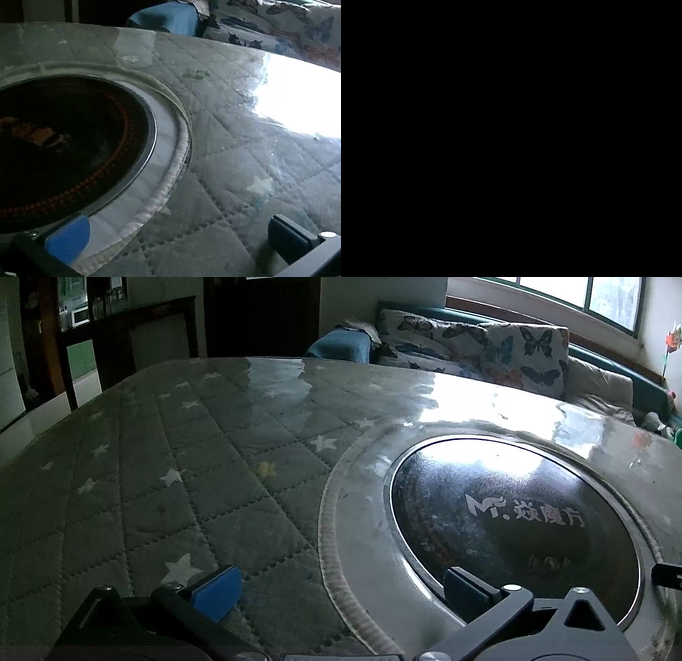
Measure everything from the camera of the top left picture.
From the camera, how far is the white sofa cushions seen at column 300, row 32 in millimetres? Use a full sentence. Answer: The white sofa cushions seen at column 300, row 32 lie at roughly 1422 millimetres from the camera.
Ranking the spot at column 112, row 161 and the spot at column 134, row 120 by distance from the camera, which comes out farther? Use a full sentence. Answer: Between the spot at column 134, row 120 and the spot at column 112, row 161, the one that lies farther from the camera is the spot at column 134, row 120.
Estimate the distance from the camera to the spot at column 219, row 260. Report lengths in millimetres. Use a full sentence. Answer: The spot at column 219, row 260 appears at a camera distance of 137 millimetres.
The spot at column 134, row 93 vs the spot at column 178, row 120: is the first one nearer the camera? Return a boolean. Answer: false
Between the spot at column 104, row 246 and the spot at column 313, row 38, which is further from where the shot was taken? Use a full sentence. Answer: Depth comparison of the spot at column 313, row 38 and the spot at column 104, row 246: the farther is the spot at column 313, row 38.
